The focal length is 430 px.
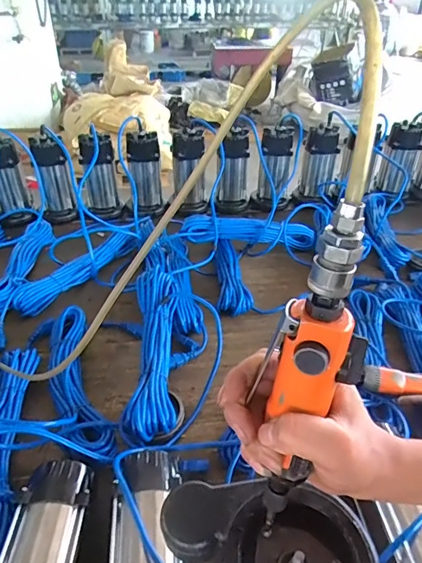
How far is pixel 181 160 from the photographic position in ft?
3.992

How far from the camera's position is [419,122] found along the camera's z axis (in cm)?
127.2

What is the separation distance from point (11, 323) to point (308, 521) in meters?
0.728

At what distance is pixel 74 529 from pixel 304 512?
284 millimetres

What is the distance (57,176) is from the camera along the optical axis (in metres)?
1.204

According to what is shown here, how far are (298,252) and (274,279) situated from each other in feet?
0.383

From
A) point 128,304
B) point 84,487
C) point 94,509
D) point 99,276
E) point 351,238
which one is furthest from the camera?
point 99,276

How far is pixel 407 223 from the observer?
4.616 feet

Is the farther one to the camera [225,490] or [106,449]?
[106,449]

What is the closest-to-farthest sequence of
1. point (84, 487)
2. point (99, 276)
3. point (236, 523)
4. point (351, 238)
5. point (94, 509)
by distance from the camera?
point (351, 238)
point (236, 523)
point (84, 487)
point (94, 509)
point (99, 276)

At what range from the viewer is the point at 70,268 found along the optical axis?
3.255 ft

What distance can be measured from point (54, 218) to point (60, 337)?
55.2 cm

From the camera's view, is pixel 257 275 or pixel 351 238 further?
pixel 257 275

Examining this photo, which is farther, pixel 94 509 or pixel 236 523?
pixel 94 509

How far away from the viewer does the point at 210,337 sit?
2.812ft

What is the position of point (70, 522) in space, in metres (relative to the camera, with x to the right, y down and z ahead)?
(-0.163, 0.279, 0.500)

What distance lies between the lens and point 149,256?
104.3cm

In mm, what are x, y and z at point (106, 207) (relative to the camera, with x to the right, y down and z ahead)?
(-309, -219, 1275)

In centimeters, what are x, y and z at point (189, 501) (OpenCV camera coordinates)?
(-1.8, 18.6, 36.5)

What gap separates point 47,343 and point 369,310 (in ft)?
2.118

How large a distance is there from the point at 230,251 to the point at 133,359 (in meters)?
0.371

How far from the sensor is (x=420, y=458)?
0.285 m

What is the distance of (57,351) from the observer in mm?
789
